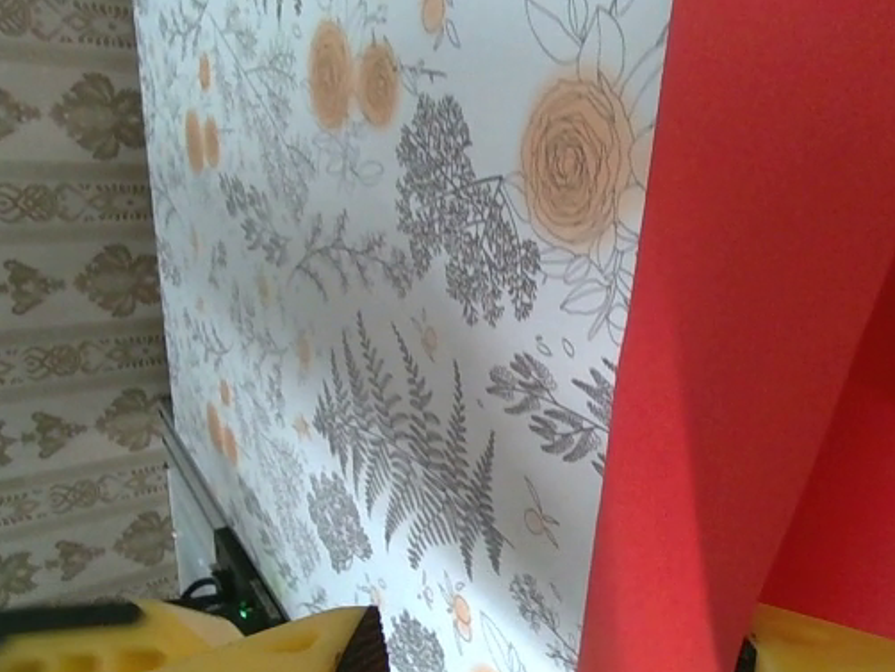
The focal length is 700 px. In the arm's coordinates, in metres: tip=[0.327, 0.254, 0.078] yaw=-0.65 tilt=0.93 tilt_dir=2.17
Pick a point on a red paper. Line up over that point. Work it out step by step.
Red paper: pixel (819, 66)
Where the gripper would land: (787, 523)
Offset right in the picture ~ 0.003 m
Offset up in the picture ~ 0.079 m
Picture right, in the arm's axes = (cos(yaw), sin(yaw)) = (cos(-0.65), sin(-0.65)) = (0.796, -0.605)
Picture up, in the arm's axes = (-sin(yaw), cos(yaw)) = (0.605, 0.796)
Move = offset right * picture right + offset up * picture up = 0.003 * (0.796, -0.605) + 0.079 * (0.605, 0.796) = (0.050, 0.061) m
New position = tip + move = (0.327, 0.254) + (0.050, 0.061) = (0.377, 0.315) m
Distance to move = sqrt(0.050**2 + 0.061**2) = 0.079 m
Lined up before the move (within 0.02 m)? 0.079 >= 0.02, so no
